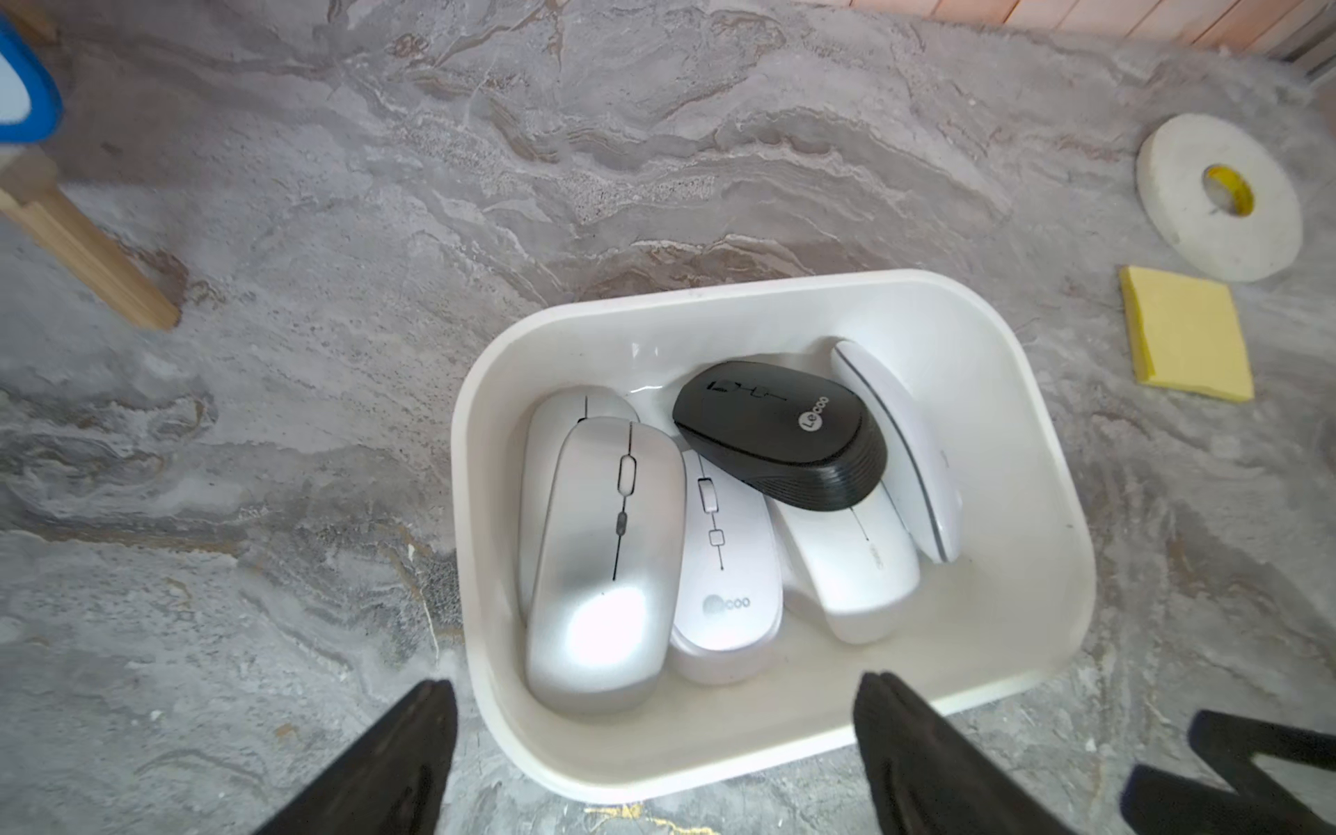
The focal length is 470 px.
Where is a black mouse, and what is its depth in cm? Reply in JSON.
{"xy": [779, 433], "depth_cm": 19.9}
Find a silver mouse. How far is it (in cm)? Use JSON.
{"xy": [603, 550], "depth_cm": 18.9}
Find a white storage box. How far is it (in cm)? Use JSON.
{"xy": [724, 296], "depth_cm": 19.8}
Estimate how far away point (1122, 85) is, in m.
0.352
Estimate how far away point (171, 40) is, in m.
0.259
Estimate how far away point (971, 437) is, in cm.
21.0
